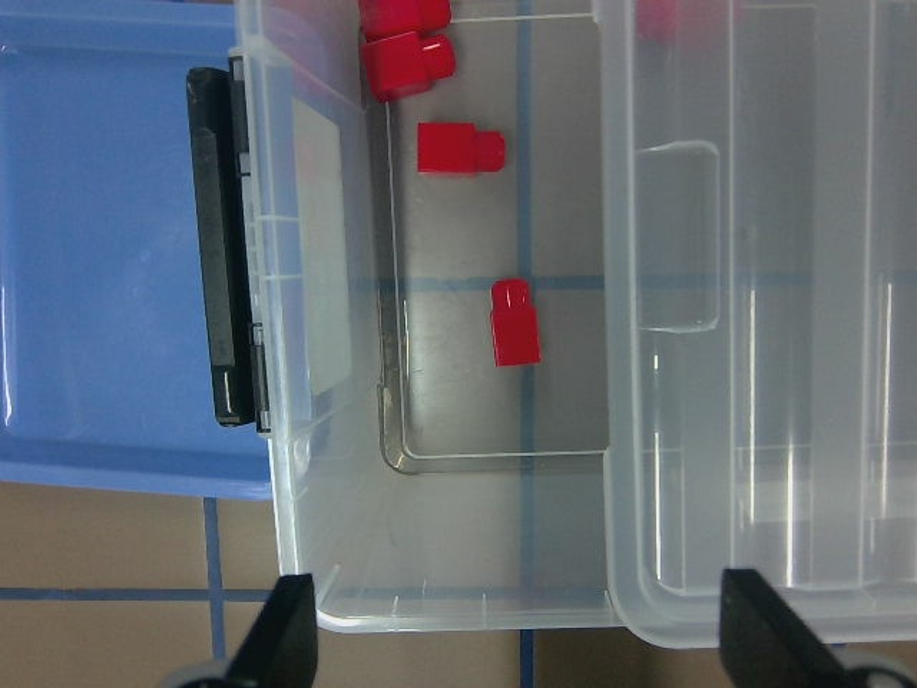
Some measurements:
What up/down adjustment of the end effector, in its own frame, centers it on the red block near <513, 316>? It's 0.046 m up in the gripper's frame.
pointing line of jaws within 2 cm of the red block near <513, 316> no
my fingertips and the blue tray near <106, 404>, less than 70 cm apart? yes
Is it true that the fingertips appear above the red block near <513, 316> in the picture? No.
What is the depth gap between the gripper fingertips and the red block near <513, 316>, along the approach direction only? 0.286 m along the approach axis.
